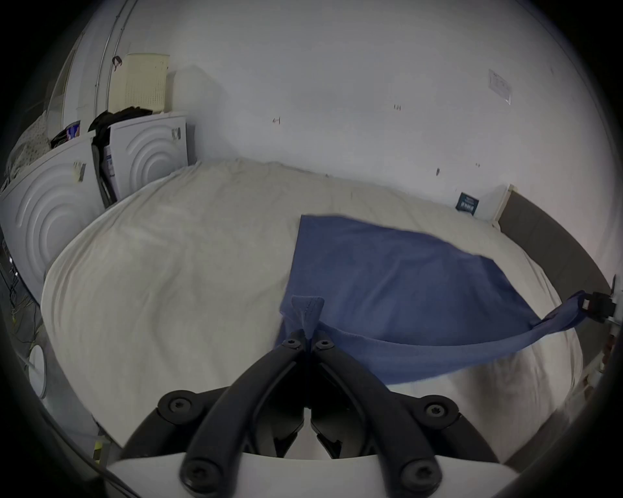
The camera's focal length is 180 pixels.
What depth does the camera see the point at x=456, y=195 at? (in metres) -> 0.917 meters
What distance is the point at x=262, y=371 from the camera at? (in metres) -> 0.065 meters
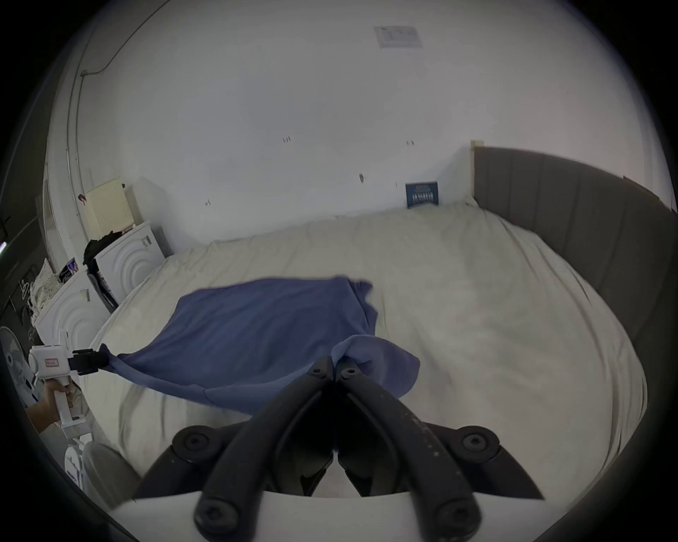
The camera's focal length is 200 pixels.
What depth does the camera see the point at x=317, y=352 at? (in metres) -> 0.321 meters
What distance is the point at x=267, y=431 from the camera at? (in metres) -> 0.048 meters
